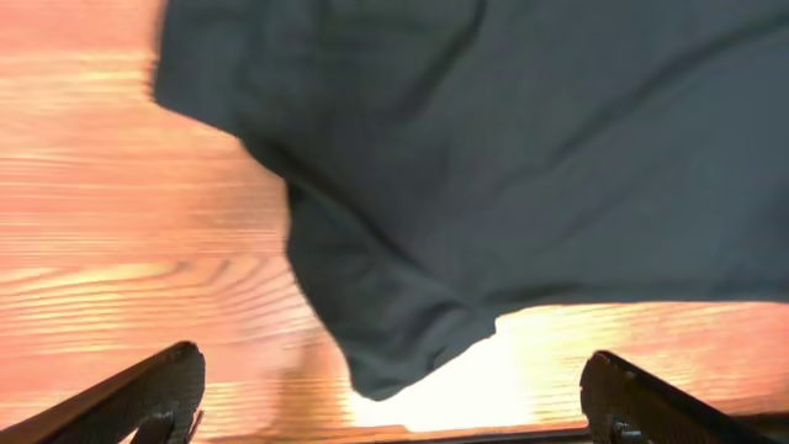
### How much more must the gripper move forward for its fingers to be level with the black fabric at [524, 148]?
About 0.233 meters along the axis.

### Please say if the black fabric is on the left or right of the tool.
I'm going with right.

